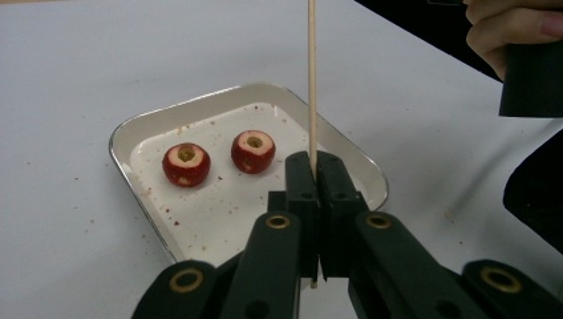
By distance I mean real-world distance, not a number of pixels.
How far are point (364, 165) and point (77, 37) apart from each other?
0.299m

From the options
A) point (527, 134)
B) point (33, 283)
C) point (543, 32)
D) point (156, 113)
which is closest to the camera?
point (543, 32)

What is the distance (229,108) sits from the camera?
0.245 m

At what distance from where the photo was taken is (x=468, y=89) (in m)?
0.369

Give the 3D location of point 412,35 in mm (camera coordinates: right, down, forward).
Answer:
(211, -201, 464)

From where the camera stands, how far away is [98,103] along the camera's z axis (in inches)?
8.99

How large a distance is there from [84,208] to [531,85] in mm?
239

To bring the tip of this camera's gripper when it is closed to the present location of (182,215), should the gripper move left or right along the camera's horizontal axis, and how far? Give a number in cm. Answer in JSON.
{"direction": "left", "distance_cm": 7.0}

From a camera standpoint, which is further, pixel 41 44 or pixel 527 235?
pixel 41 44

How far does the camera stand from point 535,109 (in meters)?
0.127

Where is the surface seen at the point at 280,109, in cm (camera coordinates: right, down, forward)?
(-0.1, -4.5, 26.2)

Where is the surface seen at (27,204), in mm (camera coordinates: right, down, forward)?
(-146, 25, 164)

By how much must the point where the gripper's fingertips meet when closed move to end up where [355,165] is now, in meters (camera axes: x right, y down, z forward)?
(0.047, -0.003, 0.109)

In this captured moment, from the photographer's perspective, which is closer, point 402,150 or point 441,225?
point 441,225

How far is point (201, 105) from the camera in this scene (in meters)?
0.228

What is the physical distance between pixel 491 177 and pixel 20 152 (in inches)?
14.50

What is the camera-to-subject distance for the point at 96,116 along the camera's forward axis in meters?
0.218

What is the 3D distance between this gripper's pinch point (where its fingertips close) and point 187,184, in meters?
0.097

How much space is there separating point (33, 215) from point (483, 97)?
1.499 ft

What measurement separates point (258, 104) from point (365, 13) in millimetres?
347

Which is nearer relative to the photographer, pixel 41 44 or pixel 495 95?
pixel 41 44

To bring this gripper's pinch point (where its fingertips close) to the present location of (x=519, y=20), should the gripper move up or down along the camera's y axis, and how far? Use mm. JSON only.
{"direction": "up", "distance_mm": 66}

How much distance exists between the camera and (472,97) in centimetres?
35.6

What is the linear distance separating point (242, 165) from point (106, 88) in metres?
0.144

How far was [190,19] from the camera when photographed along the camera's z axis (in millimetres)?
354

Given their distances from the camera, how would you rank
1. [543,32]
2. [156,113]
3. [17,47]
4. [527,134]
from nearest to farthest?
1. [543,32]
2. [156,113]
3. [17,47]
4. [527,134]

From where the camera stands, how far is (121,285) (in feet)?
0.476
